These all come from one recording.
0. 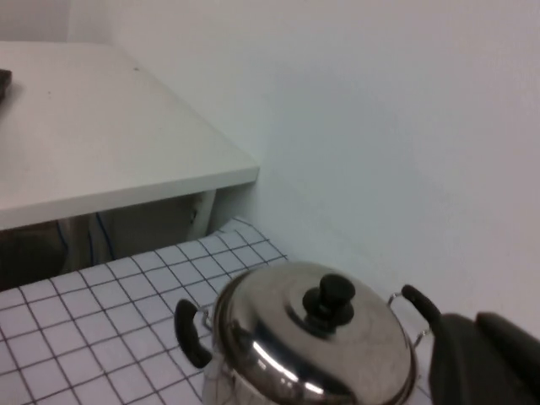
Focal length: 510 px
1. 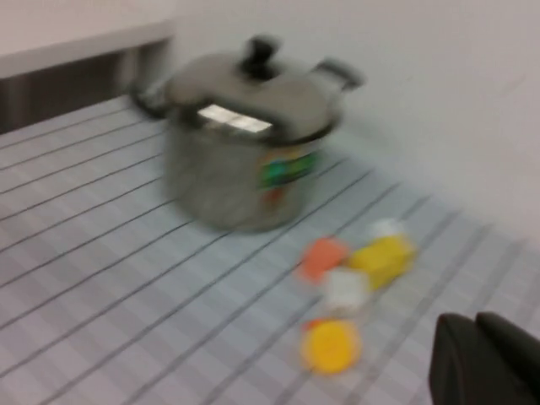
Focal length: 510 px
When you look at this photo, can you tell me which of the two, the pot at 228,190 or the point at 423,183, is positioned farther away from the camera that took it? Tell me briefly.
Looks like the point at 423,183.
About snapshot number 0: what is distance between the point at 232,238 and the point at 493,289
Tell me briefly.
About 40.4cm, straight-line.
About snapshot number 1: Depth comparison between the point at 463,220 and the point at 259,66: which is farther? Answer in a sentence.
The point at 463,220 is farther.
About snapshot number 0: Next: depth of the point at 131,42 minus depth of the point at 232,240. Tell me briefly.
Just about 33.9cm.
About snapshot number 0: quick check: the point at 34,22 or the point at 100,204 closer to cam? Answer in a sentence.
The point at 100,204 is the nearer one.
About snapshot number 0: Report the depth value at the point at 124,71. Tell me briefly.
Somewhere near 110.7cm.
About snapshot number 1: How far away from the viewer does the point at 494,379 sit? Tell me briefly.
About 8.4cm.
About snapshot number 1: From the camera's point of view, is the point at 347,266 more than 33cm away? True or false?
true
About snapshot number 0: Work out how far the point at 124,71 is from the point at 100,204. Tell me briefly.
Estimated: 46.9cm.
